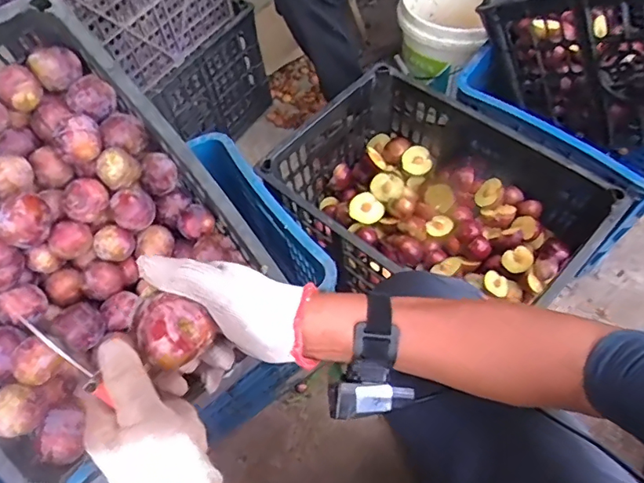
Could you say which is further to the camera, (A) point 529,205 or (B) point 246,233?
(A) point 529,205

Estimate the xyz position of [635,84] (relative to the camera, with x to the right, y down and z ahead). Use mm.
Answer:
(474, -238, 752)

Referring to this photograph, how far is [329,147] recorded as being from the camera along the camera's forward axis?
96.5cm

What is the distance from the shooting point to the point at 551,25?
806mm

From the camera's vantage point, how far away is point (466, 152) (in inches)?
36.98

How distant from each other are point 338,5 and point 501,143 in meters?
0.42

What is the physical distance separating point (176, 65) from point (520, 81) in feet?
2.18

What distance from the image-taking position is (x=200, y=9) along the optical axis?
962 mm

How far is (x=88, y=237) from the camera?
0.59 meters

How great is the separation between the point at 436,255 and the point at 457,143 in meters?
0.23

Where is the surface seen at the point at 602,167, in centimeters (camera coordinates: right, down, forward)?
(42.1, -11.2, 74.5)

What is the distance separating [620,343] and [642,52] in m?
0.56

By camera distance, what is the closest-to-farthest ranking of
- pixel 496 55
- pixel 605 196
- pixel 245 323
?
pixel 245 323
pixel 605 196
pixel 496 55

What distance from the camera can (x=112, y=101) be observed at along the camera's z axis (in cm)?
60.3

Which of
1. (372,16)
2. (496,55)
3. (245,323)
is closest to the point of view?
(245,323)

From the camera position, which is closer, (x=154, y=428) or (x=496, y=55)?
(x=154, y=428)

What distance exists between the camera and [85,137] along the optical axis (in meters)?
0.57

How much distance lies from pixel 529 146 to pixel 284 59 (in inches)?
32.26

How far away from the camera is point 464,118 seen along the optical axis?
0.88m

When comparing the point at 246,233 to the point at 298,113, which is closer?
the point at 246,233

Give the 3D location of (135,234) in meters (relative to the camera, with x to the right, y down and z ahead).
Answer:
(-0.239, -0.009, 0.614)

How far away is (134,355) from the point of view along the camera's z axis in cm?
34.7

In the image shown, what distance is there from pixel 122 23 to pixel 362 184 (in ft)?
1.75
